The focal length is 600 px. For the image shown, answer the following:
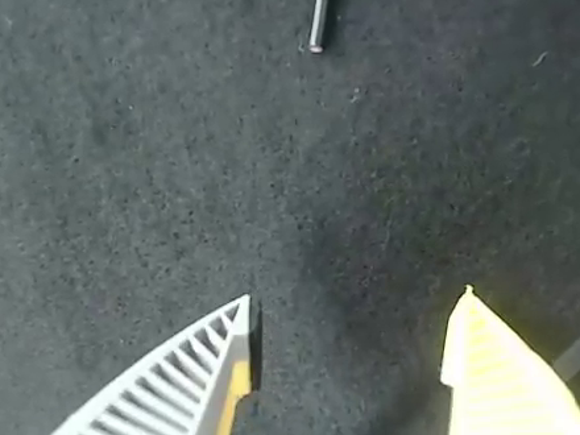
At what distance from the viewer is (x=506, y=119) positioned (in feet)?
0.415

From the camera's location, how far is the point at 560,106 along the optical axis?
0.124 metres

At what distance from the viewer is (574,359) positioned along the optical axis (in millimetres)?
128

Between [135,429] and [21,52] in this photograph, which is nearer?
[135,429]

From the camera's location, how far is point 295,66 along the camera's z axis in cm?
13.7

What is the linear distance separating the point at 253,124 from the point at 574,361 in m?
0.087

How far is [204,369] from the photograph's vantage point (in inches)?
4.00

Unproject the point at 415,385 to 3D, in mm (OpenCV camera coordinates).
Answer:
(29, 38, 137)

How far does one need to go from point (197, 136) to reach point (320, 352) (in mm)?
60

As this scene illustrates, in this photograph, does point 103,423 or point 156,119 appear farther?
point 156,119

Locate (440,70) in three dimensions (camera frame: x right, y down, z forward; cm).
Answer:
(3.2, -3.1, 12.9)

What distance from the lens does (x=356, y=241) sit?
137 mm

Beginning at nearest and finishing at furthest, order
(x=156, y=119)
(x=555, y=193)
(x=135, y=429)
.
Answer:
1. (x=135, y=429)
2. (x=555, y=193)
3. (x=156, y=119)

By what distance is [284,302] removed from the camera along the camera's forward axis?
14.3 centimetres

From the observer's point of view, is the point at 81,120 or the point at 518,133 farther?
the point at 81,120

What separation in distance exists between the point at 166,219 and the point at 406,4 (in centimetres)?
7.5

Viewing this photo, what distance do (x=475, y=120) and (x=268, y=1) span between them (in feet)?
0.175

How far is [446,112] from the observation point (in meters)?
0.129

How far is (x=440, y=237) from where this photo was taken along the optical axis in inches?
5.20

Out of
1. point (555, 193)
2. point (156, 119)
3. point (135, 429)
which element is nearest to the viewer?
point (135, 429)

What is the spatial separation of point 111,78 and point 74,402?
0.281ft

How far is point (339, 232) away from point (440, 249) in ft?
0.075

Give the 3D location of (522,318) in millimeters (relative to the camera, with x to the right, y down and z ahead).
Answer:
(50, 22, 130)
